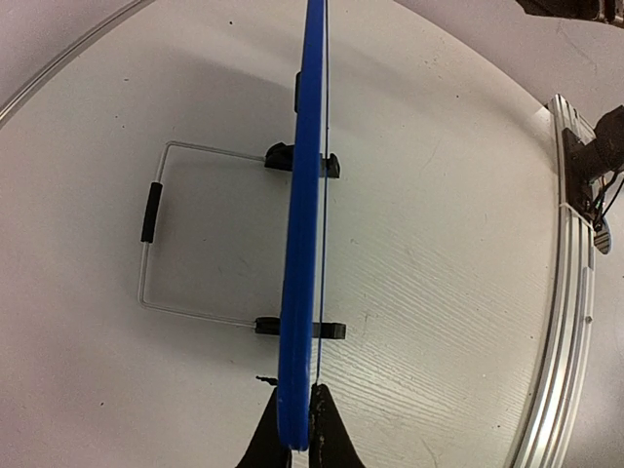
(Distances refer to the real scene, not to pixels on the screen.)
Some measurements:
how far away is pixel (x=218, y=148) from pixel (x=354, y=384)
Estimated: 25.7 cm.
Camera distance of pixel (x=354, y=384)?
26.6 cm from the camera.
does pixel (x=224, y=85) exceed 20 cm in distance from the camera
Yes.
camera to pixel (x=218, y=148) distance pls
Estimated at 32.0 cm.
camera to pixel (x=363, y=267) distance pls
That's 30.8 cm.
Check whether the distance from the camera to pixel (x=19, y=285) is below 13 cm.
No.
